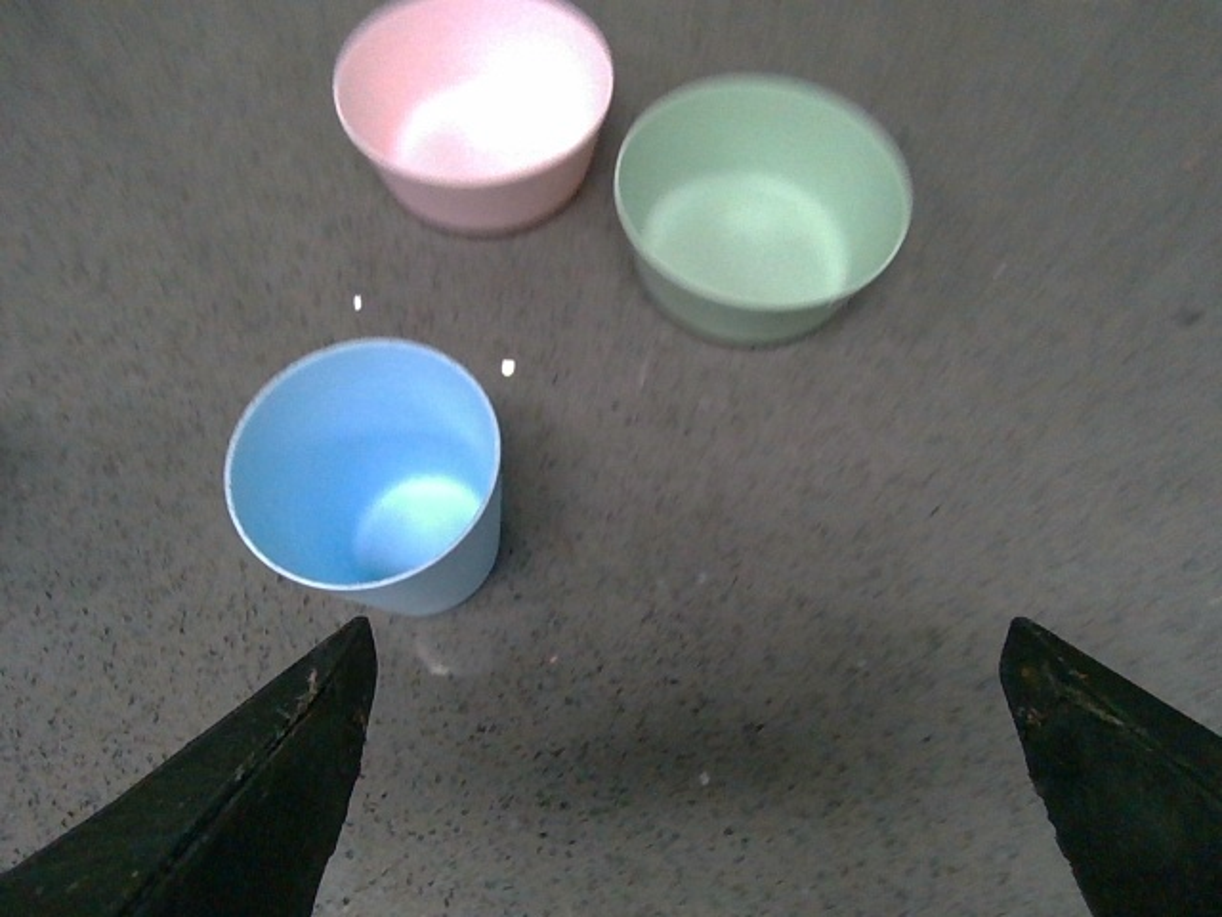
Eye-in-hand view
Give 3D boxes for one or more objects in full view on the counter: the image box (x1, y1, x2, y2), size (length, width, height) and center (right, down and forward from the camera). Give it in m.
green bowl: [615, 75, 913, 346], [0.123, 0.114, 0.043], [0.062, -0.102, 0.328] m

